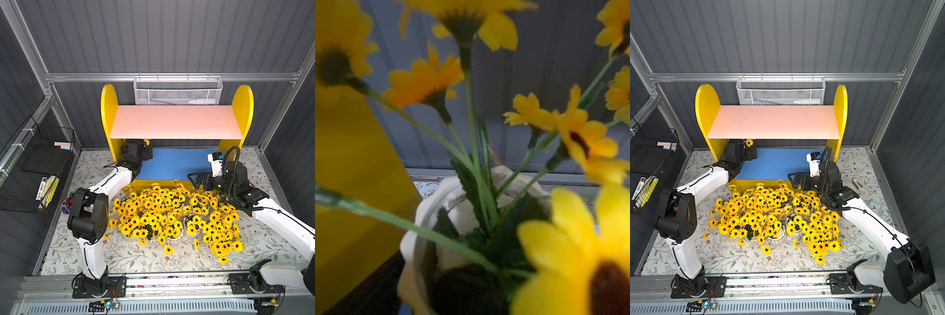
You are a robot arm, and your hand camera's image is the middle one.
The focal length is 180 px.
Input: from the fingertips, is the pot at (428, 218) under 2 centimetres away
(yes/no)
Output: No.
